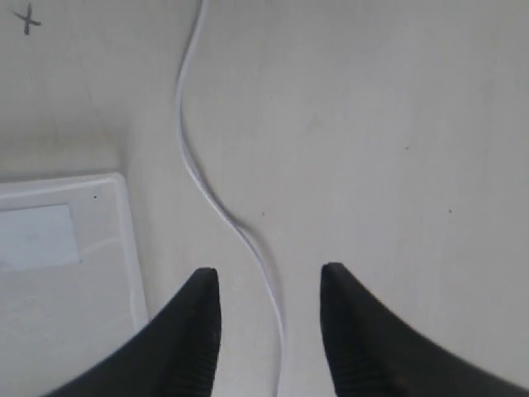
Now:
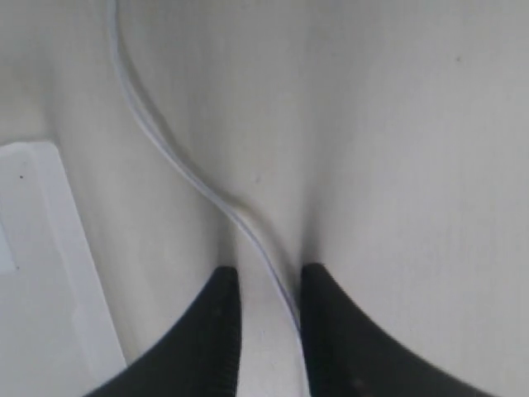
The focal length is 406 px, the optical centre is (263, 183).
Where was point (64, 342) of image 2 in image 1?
[108, 319]
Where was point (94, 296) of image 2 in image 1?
[135, 286]
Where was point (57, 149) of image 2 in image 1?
[124, 180]
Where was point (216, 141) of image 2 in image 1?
[237, 184]
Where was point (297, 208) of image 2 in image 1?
[287, 236]
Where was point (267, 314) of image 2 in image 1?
[257, 308]
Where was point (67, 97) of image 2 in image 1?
[136, 144]
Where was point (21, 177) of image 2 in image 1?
[95, 197]
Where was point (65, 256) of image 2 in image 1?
[119, 256]
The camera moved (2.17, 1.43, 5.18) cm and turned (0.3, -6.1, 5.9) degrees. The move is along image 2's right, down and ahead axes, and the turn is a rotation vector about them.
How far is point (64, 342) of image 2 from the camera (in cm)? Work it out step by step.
In image 1: (108, 319)
Lens distortion: small
Corrected for the turn = (108, 319) rotated by (-0.3, 6.1, -5.9) degrees = (170, 330)
Parallax in x = 170 - 64 = 106 px
Pixels from centre = 170 - 263 = -93 px
Depth = (focal length · move right - pixels from centre · move ahead) / parallax = (406 · 2.17 - (-93) · 5.18) / 106 = (881.02 - (-481.74)) / 106 = 1362.76 / 106 = 12.9 cm
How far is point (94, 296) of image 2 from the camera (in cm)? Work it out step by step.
In image 1: (135, 286)
Lens distortion: small
Corrected for the turn = (135, 286) rotated by (-0.3, 6.1, -5.9) degrees = (192, 296)
Parallax in x = 192 - 94 = 98 px
Pixels from centre = 192 - 263 = -71 px
Depth = (focal length · move right - pixels from centre · move ahead) / parallax = (406 · 2.17 - (-71) · 5.18) / 98 = (881.02 - (-367.78)) / 98 = 1248.8 / 98 = 12.7 cm
